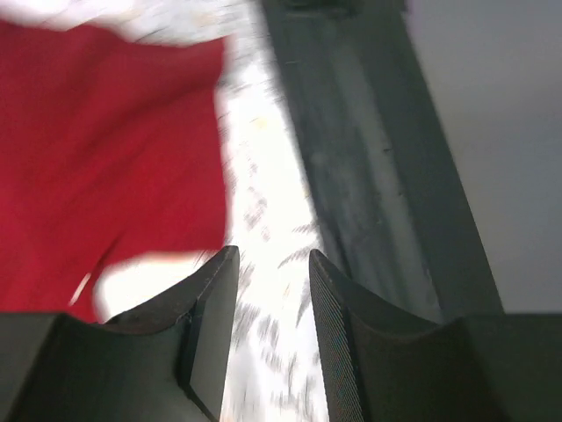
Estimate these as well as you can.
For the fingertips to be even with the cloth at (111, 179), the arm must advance 89 mm.
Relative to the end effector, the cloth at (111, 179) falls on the left.
